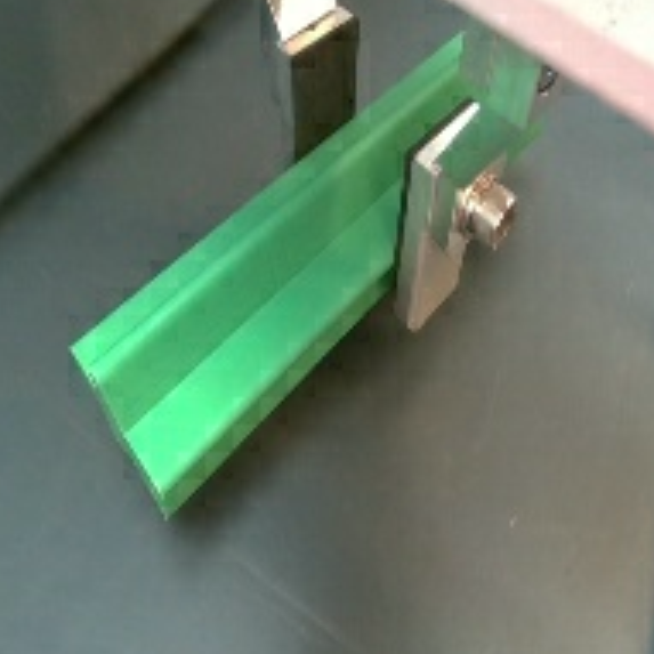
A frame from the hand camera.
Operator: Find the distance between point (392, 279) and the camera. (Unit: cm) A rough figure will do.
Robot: 15 cm
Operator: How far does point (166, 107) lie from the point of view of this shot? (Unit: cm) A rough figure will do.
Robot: 20 cm
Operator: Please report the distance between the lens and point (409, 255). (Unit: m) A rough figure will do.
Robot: 0.14 m
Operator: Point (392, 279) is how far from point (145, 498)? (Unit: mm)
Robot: 78 mm
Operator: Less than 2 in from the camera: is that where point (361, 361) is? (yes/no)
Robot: no
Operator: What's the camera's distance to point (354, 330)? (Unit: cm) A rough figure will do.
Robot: 16 cm
